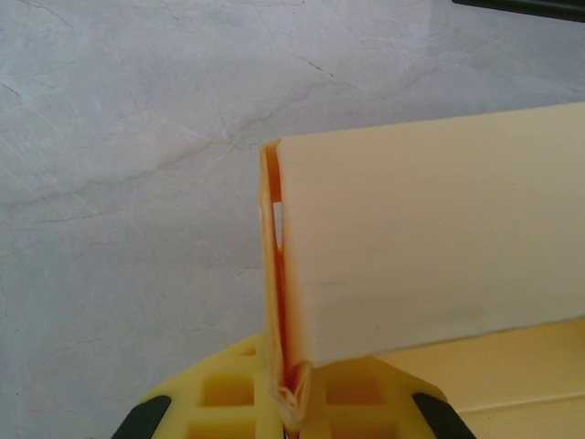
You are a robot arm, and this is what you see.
**I'd like the distance from the camera to the spot at x=539, y=73.**
20.1 centimeters

**Which lies at a shorter distance from the camera: the pale panel seen at x=440, y=238 or the spot at x=242, y=237?**
The pale panel seen at x=440, y=238

**farther from camera: the spot at x=143, y=22 than the spot at x=506, y=346? (Y/N)**
Y

**Distance between the spot at x=242, y=237 and the pale panel seen at x=440, y=238 please**
11.5 centimeters

